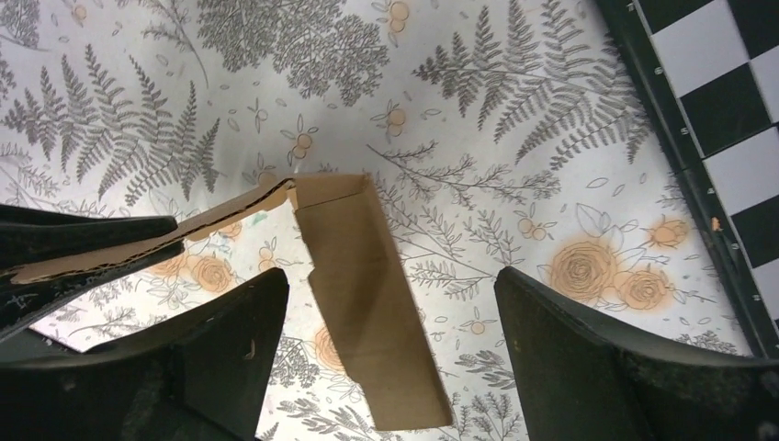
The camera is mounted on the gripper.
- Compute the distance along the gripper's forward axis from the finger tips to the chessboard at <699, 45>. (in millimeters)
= 117
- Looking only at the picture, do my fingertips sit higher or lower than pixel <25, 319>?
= higher
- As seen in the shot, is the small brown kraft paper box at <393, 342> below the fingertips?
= yes
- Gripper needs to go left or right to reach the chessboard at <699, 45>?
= right
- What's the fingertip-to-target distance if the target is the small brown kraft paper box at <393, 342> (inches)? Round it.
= 1
